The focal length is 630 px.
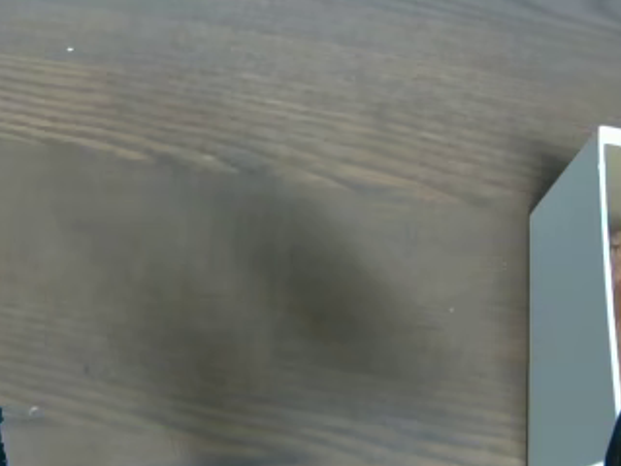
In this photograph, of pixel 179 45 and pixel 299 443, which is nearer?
pixel 299 443

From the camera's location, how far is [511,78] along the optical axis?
0.516 metres

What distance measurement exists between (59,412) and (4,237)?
0.394 feet

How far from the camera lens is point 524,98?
19.92 inches

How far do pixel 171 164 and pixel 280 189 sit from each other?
0.078m

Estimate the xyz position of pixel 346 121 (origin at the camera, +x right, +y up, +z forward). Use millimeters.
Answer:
(27, 84, 473)

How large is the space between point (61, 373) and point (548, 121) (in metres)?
0.395

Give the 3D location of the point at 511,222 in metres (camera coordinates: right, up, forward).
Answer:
(0.141, 0.008, 0.445)

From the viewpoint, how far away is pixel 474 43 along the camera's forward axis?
532 mm

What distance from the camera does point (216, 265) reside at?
40.2 cm

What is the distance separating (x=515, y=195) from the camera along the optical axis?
457mm

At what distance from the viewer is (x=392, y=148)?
0.466 meters

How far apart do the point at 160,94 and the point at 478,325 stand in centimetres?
27.9

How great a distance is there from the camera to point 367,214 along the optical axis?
1.423ft

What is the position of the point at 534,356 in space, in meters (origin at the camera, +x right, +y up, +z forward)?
(0.135, -0.074, 0.384)

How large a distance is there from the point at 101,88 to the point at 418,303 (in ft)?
0.909

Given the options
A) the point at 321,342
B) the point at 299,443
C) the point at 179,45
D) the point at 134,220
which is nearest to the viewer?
the point at 299,443

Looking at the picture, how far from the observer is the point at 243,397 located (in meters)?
0.362

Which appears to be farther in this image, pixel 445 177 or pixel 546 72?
pixel 546 72

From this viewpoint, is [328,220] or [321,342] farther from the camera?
[328,220]

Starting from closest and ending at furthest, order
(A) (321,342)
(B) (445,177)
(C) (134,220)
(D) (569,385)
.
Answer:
(D) (569,385)
(A) (321,342)
(C) (134,220)
(B) (445,177)

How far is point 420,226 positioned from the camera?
0.434 m

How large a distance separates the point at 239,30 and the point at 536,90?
246 mm
